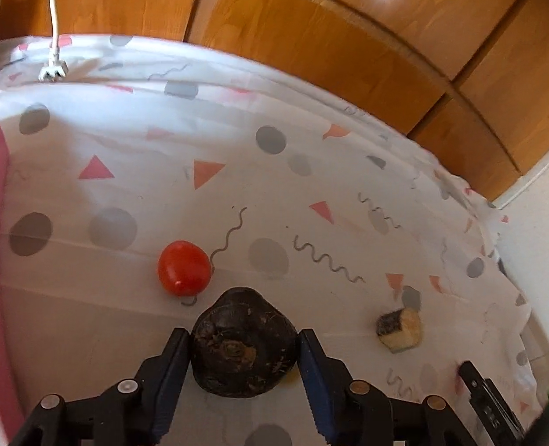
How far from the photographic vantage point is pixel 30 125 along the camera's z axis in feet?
0.475

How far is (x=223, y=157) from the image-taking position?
219 mm

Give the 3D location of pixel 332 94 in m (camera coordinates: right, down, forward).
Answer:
(0.091, -0.194, 0.367)

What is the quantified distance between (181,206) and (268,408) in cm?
13.7

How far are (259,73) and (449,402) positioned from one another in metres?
0.430

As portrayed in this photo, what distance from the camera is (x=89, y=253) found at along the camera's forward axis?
0.125 metres

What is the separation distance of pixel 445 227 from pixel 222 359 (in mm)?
312

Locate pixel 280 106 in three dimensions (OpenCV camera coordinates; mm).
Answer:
(8, -117, 254)

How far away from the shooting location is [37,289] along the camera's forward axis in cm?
9.8

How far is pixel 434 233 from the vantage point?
11.51 inches

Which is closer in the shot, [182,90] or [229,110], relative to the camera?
[182,90]

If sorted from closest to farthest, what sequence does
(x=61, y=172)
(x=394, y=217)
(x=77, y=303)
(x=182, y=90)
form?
(x=77, y=303)
(x=61, y=172)
(x=182, y=90)
(x=394, y=217)

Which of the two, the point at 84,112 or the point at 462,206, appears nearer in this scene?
the point at 84,112

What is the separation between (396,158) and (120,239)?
316mm

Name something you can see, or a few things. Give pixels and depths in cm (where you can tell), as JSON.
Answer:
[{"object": "cord", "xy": [53, 72]}, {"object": "red tomato", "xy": [184, 267], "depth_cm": 12.8}]

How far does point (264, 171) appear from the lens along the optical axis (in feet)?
0.760

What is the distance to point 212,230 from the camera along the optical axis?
174 mm

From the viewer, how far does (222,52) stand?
300mm
